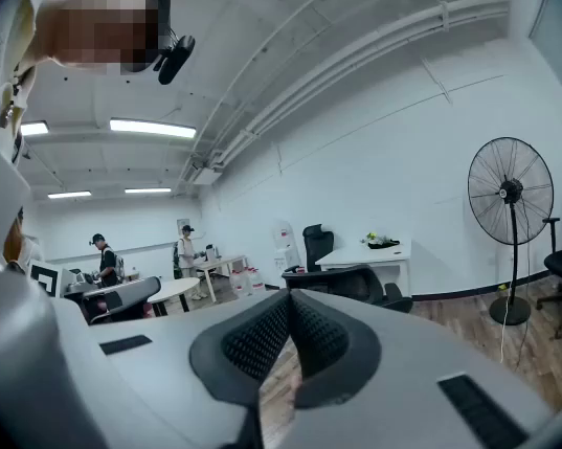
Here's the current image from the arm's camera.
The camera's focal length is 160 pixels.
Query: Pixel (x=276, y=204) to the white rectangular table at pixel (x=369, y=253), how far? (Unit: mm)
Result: 1906 millimeters
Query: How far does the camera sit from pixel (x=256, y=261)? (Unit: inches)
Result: 143.1 inches
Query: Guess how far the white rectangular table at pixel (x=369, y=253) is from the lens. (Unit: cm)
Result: 151.3 centimeters
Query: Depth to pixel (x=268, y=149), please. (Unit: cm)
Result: 299.4 centimeters
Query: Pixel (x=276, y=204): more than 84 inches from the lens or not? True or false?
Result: true
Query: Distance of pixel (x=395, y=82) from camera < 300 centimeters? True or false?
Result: true
